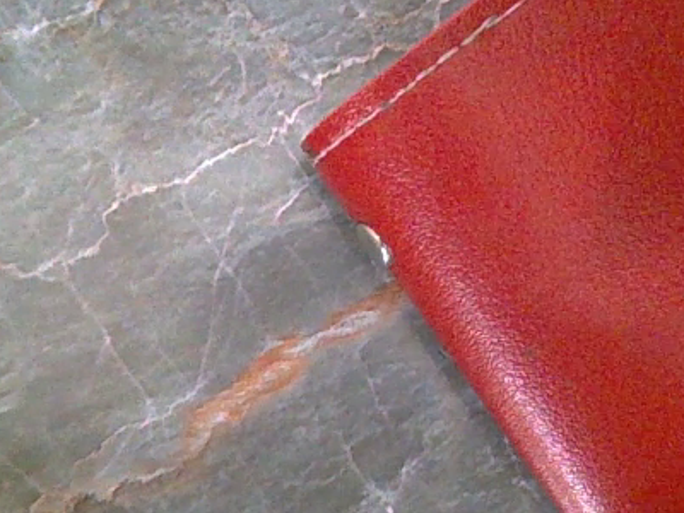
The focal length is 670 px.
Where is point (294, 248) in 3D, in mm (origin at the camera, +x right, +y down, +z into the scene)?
(-7, -1, 97)

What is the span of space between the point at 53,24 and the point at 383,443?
74 millimetres

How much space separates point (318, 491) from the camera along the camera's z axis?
95mm

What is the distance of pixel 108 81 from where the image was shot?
95 mm

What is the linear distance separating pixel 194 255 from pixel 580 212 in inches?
2.04

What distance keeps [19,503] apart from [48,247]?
3.6 centimetres

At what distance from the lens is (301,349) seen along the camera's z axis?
0.096 meters

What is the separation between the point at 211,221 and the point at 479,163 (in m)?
0.038

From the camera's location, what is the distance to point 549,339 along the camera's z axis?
0.275 feet

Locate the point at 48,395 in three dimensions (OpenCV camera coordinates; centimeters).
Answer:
(-4.0, 1.9, 9.2)

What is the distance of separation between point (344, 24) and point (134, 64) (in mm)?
30

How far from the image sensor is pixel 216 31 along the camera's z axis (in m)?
0.097

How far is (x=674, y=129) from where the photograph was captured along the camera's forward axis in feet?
0.277

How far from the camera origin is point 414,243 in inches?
3.28

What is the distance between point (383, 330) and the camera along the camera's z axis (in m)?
0.097

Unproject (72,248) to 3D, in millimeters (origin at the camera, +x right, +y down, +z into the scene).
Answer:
(-37, -1, 94)

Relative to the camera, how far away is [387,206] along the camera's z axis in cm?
8.3

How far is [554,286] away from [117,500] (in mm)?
66
